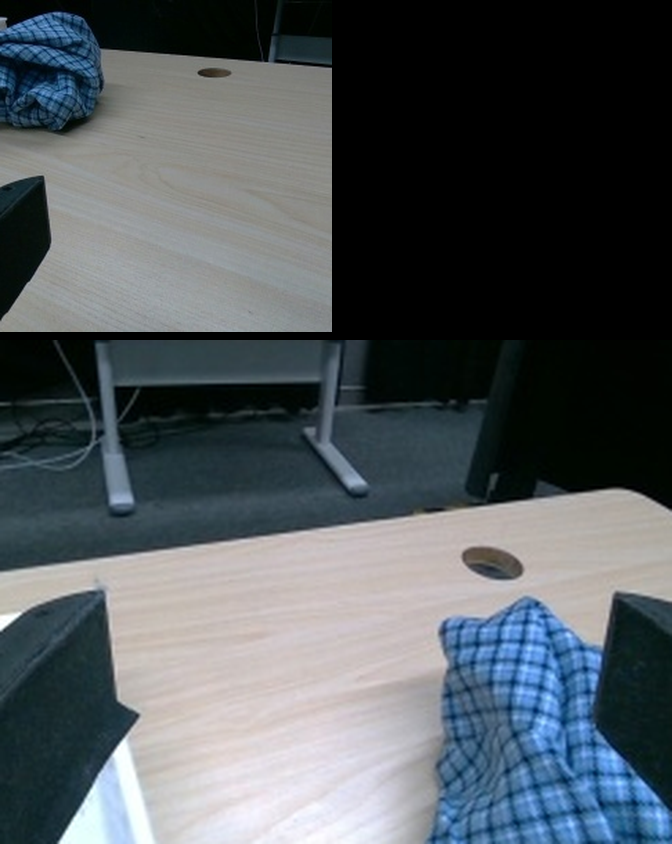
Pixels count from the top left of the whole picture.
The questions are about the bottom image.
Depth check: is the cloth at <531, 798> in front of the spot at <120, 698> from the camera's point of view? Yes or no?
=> Yes.
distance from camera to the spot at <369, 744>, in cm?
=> About 31.4 cm.
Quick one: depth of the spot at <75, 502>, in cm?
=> Depth: 170.7 cm.
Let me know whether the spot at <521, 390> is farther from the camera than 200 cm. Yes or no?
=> No.
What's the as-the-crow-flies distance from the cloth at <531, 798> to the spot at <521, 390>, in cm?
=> Estimated: 126.5 cm.
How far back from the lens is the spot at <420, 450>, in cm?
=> Close to 233.1 cm.
